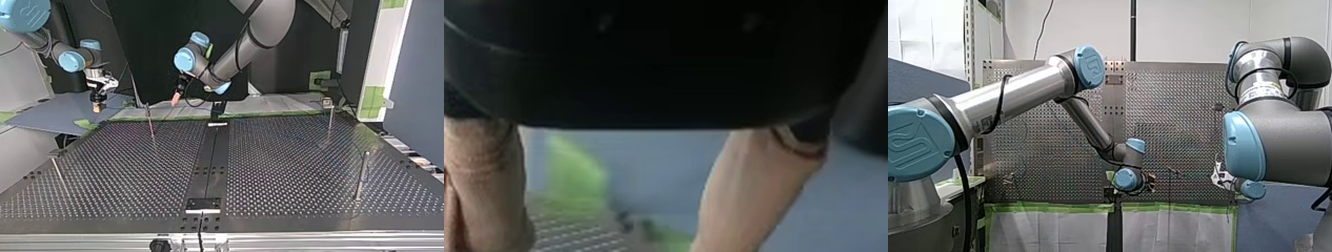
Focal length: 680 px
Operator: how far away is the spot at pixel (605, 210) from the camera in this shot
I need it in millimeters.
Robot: 721 mm.
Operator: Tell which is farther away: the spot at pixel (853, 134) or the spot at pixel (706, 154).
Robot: Probably the spot at pixel (853, 134).
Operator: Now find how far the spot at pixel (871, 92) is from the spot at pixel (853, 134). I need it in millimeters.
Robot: Close to 75 mm.
